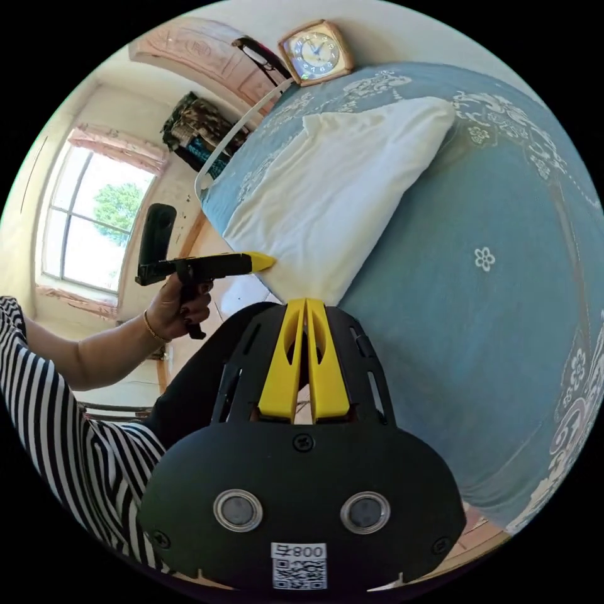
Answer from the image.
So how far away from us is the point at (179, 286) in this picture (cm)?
Its depth is about 20.6 cm.
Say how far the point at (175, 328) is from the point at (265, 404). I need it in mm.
That's roughly 251 mm.
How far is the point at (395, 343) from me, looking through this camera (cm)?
Roughly 18.3 cm.
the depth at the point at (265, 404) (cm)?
I'd estimate 6.1 cm.
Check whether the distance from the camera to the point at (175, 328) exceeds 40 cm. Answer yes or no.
no
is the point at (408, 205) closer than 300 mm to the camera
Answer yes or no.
yes
